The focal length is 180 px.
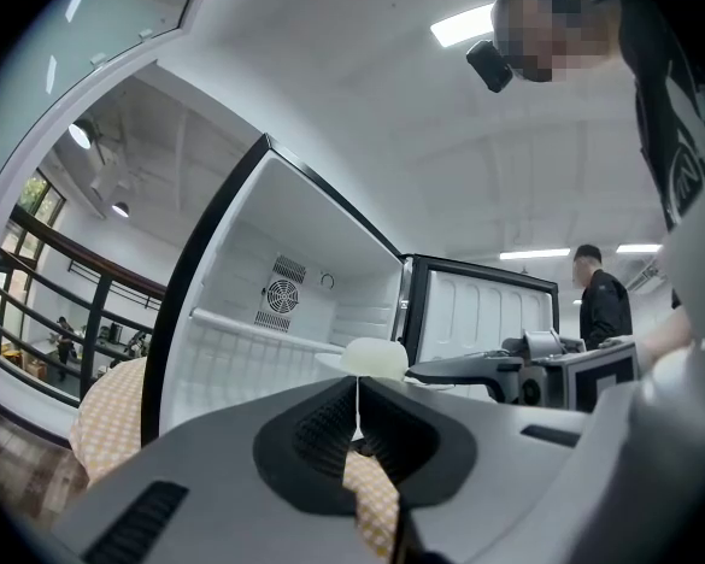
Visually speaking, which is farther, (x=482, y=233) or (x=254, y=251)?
(x=482, y=233)

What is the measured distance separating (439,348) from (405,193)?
2818mm

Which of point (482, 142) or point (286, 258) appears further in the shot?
point (482, 142)

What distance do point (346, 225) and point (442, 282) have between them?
253mm

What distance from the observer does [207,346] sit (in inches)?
11.83

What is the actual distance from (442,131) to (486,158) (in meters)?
0.753

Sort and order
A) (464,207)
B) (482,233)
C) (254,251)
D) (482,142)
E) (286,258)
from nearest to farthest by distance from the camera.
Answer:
(254,251)
(286,258)
(482,142)
(464,207)
(482,233)

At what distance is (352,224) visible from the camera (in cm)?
33.7

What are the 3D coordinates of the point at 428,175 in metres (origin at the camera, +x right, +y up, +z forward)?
(1.186, 1.681, 2.531)

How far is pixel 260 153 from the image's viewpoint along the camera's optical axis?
0.670 feet

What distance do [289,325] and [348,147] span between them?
2.068m

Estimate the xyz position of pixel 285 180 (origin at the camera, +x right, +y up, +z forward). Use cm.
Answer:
(-10.4, 15.9, 25.5)

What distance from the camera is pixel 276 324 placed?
411 mm

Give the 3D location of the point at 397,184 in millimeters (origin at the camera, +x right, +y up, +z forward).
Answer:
(655, 1435, 2487)

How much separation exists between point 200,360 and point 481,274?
645 mm

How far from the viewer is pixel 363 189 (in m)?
1.885

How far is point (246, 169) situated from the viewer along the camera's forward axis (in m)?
0.191

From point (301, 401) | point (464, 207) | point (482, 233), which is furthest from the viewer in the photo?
point (482, 233)

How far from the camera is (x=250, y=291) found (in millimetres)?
375

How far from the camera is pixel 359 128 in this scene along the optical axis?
6.182 ft

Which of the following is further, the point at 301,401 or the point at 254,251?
the point at 254,251

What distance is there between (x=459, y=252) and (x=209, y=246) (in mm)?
4624

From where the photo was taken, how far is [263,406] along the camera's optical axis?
66 mm
